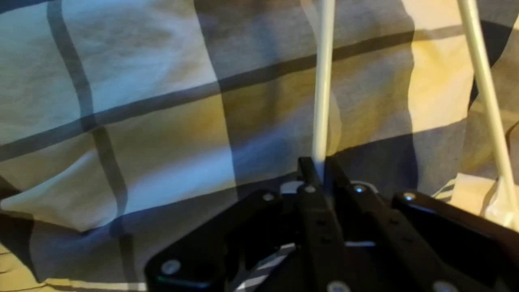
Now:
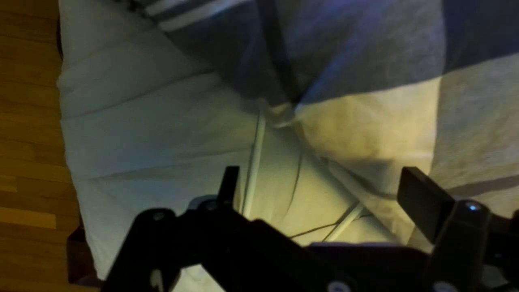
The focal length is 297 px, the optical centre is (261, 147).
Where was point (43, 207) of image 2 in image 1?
out of view
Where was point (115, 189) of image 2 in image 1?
out of view
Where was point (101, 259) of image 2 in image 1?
out of view
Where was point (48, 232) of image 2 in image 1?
out of view
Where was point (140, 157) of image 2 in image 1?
out of view
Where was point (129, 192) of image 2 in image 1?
out of view
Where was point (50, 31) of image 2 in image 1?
out of view
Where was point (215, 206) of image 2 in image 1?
on the gripper
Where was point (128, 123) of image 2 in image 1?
out of view
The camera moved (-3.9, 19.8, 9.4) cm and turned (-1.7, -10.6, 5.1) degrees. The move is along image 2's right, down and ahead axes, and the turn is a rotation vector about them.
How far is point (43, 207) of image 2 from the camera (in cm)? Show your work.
In image 1: out of view, so can't triangulate
Depth ~ 104.2 cm
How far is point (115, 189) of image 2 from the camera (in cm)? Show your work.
In image 1: out of view, so can't triangulate
Depth ~ 30.3 cm
